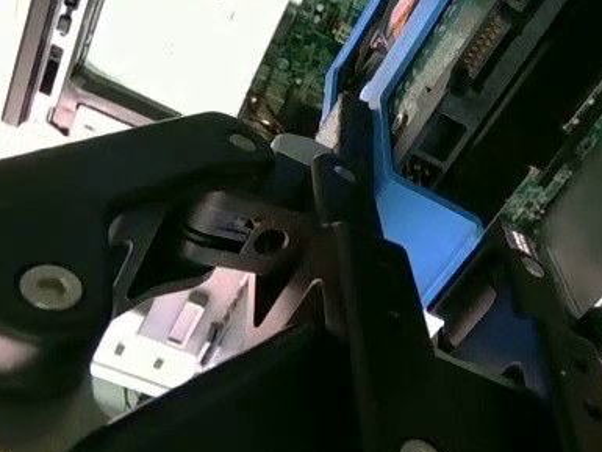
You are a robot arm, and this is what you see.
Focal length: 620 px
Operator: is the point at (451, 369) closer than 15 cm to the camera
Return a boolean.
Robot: True
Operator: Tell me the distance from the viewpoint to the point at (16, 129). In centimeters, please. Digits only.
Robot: 31.9
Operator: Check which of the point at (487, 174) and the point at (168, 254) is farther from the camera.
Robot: point at (487, 174)
